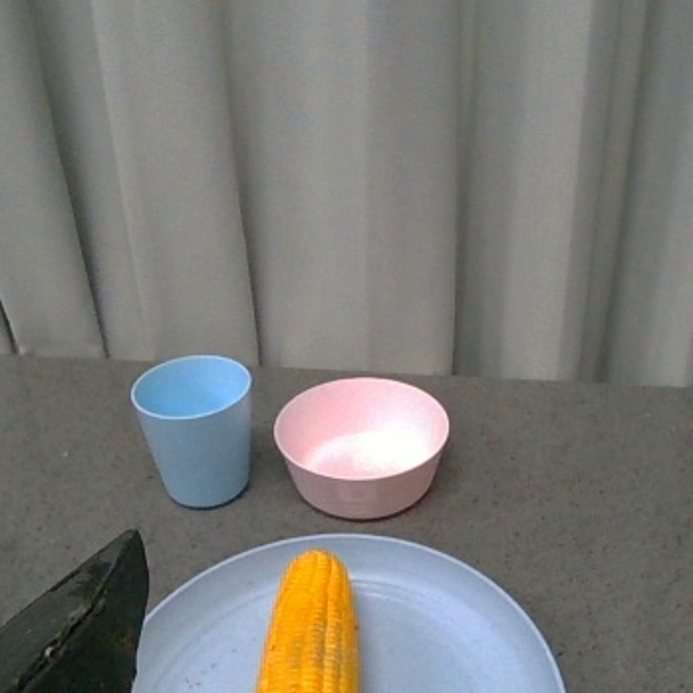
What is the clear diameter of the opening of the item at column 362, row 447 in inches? Approximately 4 in
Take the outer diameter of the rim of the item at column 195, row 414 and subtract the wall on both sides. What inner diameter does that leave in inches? Approximately 3 in
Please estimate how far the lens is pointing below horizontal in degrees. Approximately 29°
